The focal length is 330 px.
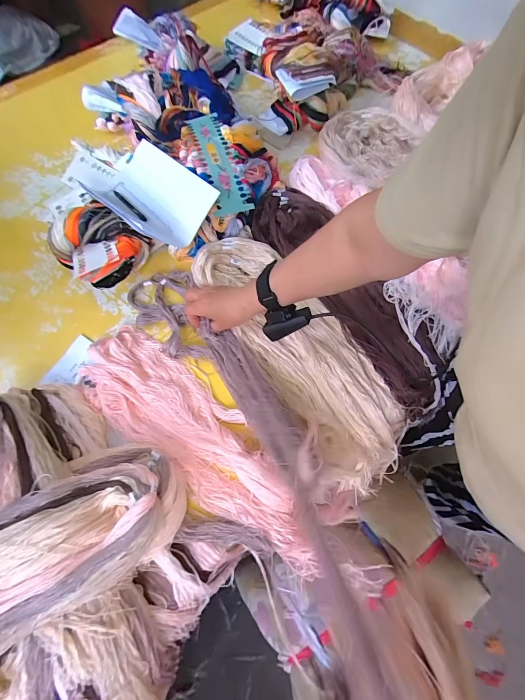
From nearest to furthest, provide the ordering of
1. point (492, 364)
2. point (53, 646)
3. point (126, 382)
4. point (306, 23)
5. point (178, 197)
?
point (492, 364) < point (53, 646) < point (126, 382) < point (178, 197) < point (306, 23)

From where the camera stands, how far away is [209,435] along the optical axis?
1.678ft

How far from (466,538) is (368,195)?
1.161 meters

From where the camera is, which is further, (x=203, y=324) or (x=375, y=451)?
(x=203, y=324)

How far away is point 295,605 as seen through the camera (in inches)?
24.05

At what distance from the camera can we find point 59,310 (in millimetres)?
630

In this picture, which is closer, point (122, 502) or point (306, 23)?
point (122, 502)

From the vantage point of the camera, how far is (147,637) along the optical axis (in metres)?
0.413

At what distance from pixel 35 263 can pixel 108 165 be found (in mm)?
268

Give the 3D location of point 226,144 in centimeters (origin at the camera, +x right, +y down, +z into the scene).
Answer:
(-7.0, -40.2, 62.5)

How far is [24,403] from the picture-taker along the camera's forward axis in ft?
1.691

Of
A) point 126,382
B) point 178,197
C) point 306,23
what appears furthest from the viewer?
point 306,23

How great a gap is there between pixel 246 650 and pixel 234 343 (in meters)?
0.936

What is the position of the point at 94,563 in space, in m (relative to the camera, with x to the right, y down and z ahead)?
(-0.189, 0.240, 0.380)

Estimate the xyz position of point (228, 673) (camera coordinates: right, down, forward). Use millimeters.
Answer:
(-93, 882, 929)

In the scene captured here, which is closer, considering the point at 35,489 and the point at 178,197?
the point at 35,489

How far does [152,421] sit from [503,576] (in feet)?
3.804

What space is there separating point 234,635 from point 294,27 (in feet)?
5.626

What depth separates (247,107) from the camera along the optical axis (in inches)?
34.03

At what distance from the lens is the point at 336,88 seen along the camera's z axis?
0.786m

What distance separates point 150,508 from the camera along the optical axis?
40.4 centimetres

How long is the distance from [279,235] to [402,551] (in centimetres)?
63.6

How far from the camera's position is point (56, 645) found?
383 millimetres
